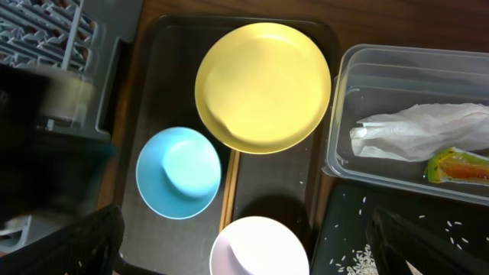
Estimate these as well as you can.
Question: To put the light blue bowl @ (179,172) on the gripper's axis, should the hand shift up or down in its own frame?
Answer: Go down.

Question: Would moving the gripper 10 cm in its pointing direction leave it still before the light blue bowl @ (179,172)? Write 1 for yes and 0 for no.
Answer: 1

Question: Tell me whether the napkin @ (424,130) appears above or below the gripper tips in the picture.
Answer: In the picture, the napkin @ (424,130) is above the gripper tips.

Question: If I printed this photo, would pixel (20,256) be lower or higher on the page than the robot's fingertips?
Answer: Pixel (20,256) is lower in the photo.

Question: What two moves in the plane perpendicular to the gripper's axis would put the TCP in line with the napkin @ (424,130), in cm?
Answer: It's 21.7 cm right and 4.4 cm down.

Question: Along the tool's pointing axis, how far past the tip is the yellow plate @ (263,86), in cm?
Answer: Around 28.4 cm to go.

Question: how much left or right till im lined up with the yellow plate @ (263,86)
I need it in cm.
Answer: 2.9 cm right, approximately.

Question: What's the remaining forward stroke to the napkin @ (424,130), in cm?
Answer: Roughly 20.0 cm.

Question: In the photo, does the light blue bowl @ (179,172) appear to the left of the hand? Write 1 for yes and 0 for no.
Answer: 1

